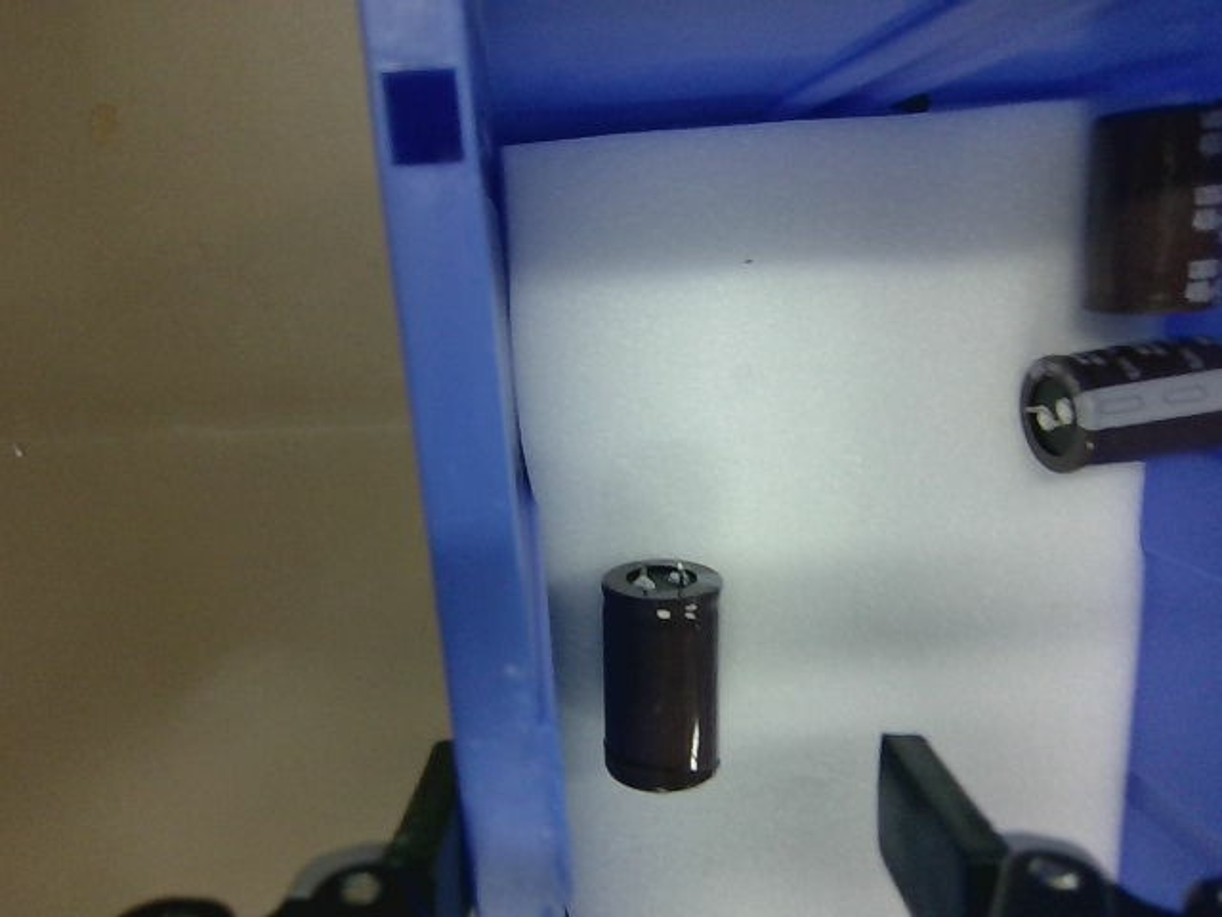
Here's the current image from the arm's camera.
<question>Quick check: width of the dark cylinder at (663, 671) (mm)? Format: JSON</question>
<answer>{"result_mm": 29}</answer>
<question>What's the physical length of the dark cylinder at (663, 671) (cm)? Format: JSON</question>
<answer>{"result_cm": 5.9}</answer>
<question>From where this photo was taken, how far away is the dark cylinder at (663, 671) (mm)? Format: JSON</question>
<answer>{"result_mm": 220}</answer>
